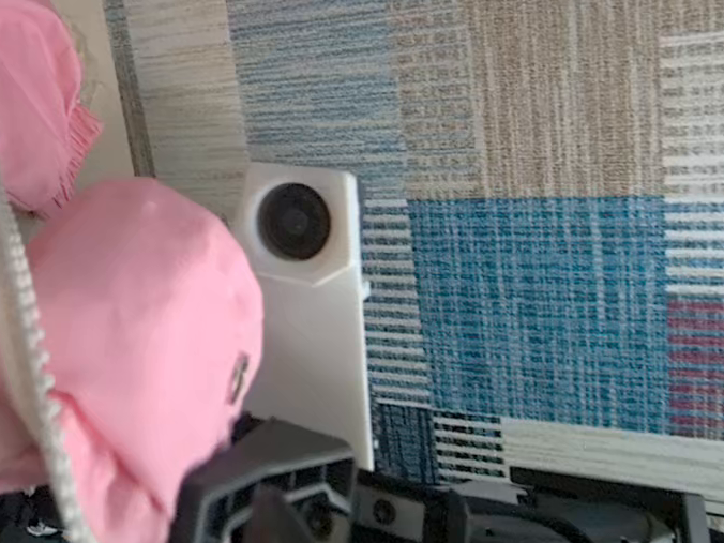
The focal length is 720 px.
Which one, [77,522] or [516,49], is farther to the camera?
[516,49]

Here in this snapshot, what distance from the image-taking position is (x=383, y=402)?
2.729 feet

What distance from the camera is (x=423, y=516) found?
22.5 cm

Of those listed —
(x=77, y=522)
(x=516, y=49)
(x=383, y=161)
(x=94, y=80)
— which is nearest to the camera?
(x=77, y=522)

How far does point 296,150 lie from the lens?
2.367 feet

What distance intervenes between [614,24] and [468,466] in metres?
0.426

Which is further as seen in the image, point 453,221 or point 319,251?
point 453,221

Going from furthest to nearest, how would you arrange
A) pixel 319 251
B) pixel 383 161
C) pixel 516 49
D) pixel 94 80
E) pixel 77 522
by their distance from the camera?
pixel 383 161, pixel 516 49, pixel 94 80, pixel 319 251, pixel 77 522

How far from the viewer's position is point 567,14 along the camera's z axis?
638 mm

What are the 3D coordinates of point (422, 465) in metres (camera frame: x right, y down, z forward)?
(0.048, 0.180, 0.858)

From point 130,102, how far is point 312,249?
1.790 feet

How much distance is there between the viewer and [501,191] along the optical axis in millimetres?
710

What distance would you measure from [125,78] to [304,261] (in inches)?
21.72

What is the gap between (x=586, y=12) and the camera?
2.081 feet

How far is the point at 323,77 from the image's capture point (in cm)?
68.5

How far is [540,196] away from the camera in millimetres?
709

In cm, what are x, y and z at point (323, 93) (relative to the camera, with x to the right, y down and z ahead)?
(-3.3, -15.5, 69.2)

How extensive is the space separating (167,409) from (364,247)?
61.7 cm

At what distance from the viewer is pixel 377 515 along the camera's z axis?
0.227 m

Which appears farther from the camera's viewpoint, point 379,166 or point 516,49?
point 379,166

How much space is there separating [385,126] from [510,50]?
0.118m

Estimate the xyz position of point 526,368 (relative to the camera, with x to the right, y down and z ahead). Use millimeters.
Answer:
(137, 76, 787)

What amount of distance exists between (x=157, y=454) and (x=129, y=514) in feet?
0.036
